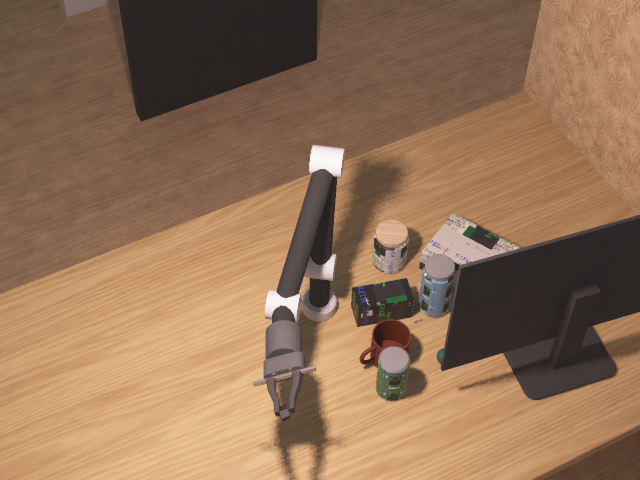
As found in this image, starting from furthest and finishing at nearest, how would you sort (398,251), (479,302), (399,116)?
(399,116), (398,251), (479,302)

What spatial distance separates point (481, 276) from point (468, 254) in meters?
0.478

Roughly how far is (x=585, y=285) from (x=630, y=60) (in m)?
0.597

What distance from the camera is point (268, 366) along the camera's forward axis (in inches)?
85.77

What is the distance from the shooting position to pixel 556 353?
2.446m

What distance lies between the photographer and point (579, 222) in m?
2.762

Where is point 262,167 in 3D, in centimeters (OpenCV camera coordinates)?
(-19.1, -24.1, 376.0)

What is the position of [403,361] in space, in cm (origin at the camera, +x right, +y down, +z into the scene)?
(17.4, 25.3, 236.4)

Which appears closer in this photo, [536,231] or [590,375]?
[590,375]

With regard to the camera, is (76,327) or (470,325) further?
(76,327)

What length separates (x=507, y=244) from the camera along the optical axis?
2.633m

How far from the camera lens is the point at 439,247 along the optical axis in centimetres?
262.5

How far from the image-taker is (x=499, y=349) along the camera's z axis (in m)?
2.387

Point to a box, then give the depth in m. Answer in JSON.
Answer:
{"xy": [382, 302], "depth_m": 2.517}

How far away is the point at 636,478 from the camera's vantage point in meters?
3.077

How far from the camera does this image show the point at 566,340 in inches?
94.52

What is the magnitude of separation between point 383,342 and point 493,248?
34.6 cm

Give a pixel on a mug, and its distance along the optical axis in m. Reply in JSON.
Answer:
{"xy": [385, 338], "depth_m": 2.531}

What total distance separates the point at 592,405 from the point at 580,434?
79mm
